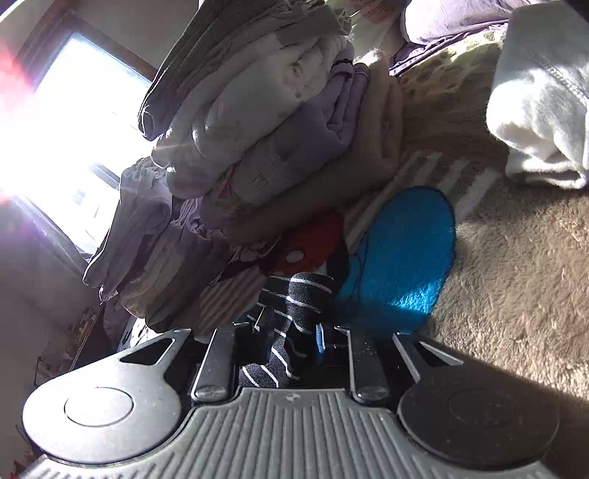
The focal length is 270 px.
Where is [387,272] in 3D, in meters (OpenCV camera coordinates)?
(0.051, 0.012, 0.138)

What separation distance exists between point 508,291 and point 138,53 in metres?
1.985

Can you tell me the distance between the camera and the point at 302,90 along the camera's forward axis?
0.169 m

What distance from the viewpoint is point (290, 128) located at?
183 millimetres

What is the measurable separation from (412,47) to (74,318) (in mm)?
2682

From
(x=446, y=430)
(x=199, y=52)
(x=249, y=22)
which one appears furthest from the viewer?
(x=199, y=52)

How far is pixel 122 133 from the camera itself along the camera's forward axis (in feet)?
4.831

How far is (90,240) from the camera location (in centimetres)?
156.9

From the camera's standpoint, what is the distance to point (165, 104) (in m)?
0.238

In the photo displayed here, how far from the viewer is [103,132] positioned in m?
1.429

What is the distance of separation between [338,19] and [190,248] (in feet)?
1.103

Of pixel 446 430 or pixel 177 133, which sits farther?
pixel 177 133

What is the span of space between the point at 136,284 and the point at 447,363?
0.471 meters

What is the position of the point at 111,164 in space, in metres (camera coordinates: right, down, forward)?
(-1.240, -0.578, 1.537)

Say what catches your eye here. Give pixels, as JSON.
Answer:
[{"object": "striped garment", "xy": [305, 294]}, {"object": "white garment", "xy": [541, 103]}]

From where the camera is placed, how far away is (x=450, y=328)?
0.090m

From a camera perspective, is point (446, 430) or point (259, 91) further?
point (259, 91)

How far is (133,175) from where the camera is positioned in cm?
35.0
